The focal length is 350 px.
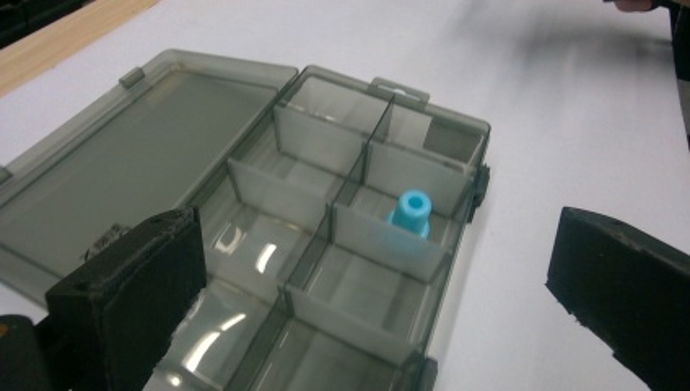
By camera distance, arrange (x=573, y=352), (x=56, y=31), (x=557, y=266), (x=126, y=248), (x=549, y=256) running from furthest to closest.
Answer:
(x=56, y=31) → (x=549, y=256) → (x=573, y=352) → (x=557, y=266) → (x=126, y=248)

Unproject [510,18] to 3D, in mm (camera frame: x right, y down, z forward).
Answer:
(180, -193, 383)

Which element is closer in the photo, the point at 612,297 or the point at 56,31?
the point at 612,297

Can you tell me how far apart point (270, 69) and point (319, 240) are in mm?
148

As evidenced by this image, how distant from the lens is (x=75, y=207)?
0.219m

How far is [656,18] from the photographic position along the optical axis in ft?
1.308

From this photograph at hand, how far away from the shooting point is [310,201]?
0.189 meters

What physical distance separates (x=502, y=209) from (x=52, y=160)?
0.305 metres

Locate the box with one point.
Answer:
(269,175)

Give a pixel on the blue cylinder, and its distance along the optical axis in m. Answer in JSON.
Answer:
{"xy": [410, 212], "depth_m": 0.184}

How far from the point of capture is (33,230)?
20.8 cm

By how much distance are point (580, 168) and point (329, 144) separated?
7.47 inches

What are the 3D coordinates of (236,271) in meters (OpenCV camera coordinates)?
(-0.053, 0.037, 0.172)

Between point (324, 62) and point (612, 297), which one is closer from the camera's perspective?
point (612, 297)

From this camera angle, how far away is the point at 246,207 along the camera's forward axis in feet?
0.730

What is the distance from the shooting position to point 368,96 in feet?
0.794

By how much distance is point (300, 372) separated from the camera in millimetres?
172

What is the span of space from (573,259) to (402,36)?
0.322 metres

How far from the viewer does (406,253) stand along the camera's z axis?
18.6cm
